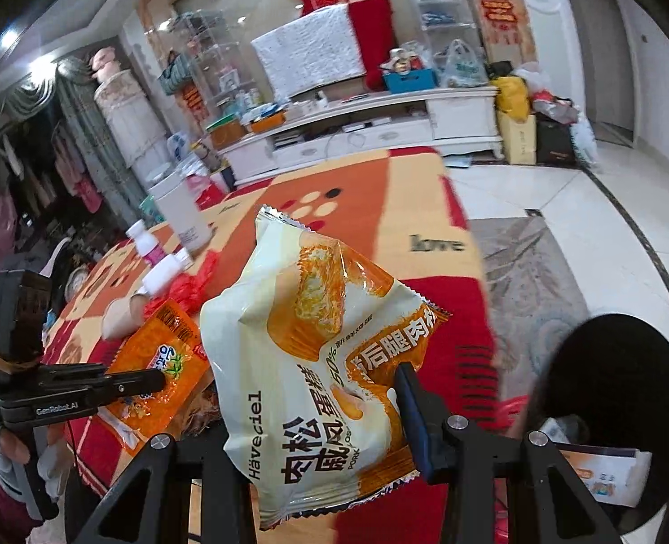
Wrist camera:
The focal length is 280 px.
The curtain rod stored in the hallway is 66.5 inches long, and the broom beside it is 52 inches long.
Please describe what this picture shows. A gripper holds a cream and orange snack packet above a cluttered table with a patterned cloth, with a white cabinet in the background and a black bin to the right.
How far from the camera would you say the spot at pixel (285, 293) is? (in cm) 8 cm, roughly.
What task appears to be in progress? Picking up items from a table
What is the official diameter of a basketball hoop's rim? 18 inches (about 46 cm)
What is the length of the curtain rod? 66.5 inches
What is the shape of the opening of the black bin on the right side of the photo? The opening of the bin is round.
